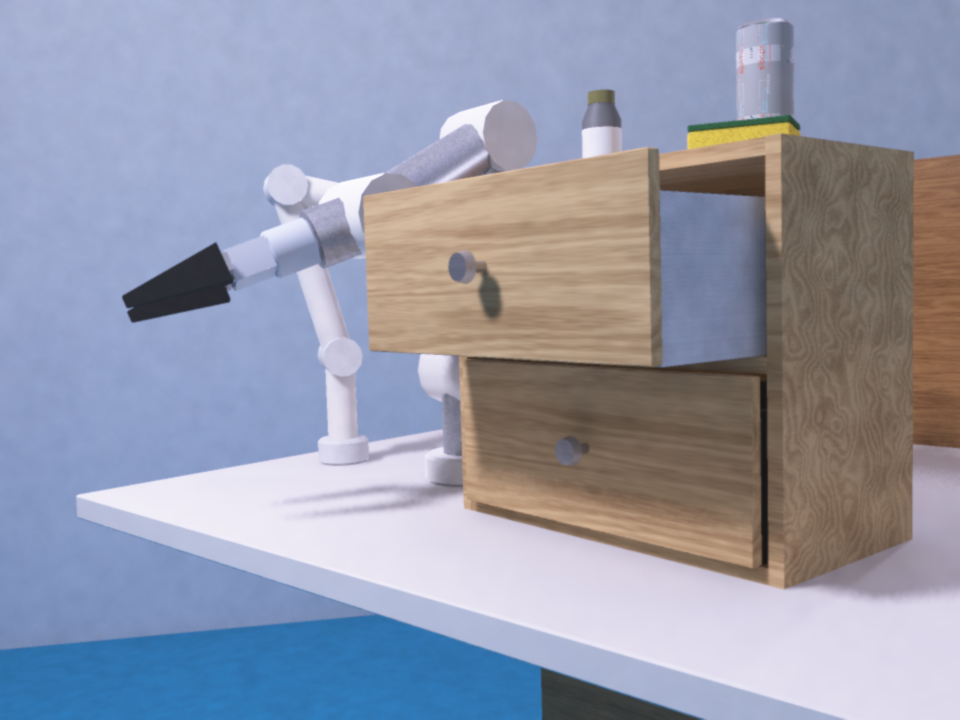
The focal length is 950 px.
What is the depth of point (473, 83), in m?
3.436
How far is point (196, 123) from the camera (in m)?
3.267
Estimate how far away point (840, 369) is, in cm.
78.6
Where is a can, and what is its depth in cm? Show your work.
Location: (765, 69)
Edges: (736, 69), (793, 69)
Apparent span = 793 − 736 = 57 px
True span ≈ 5.2 cm
Depth = focal length × true span / apparent span = 950 × 5.2 / 57 = 86.7 cm
